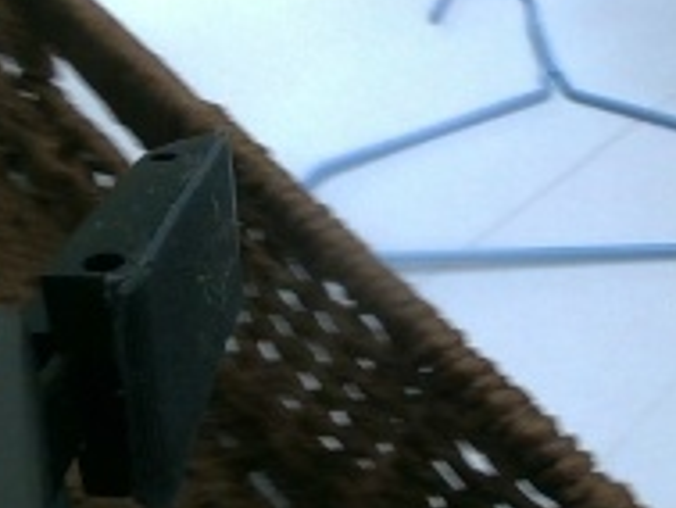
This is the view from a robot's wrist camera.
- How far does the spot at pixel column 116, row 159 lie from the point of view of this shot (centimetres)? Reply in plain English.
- The estimated depth of the spot at pixel column 116, row 159 from the camera is 23.5 cm.
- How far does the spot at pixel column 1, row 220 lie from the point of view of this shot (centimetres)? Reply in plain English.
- The estimated depth of the spot at pixel column 1, row 220 from the camera is 29.0 cm.
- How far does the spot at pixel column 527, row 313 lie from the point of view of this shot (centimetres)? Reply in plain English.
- The estimated depth of the spot at pixel column 527, row 313 from the camera is 28.7 cm.
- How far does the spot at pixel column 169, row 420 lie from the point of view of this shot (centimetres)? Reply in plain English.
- The estimated depth of the spot at pixel column 169, row 420 from the camera is 8.7 cm.
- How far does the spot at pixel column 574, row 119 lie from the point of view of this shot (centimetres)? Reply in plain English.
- The estimated depth of the spot at pixel column 574, row 119 from the camera is 35.8 cm.
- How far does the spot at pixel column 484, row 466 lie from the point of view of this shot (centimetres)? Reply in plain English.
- The estimated depth of the spot at pixel column 484, row 466 from the camera is 14.0 cm.
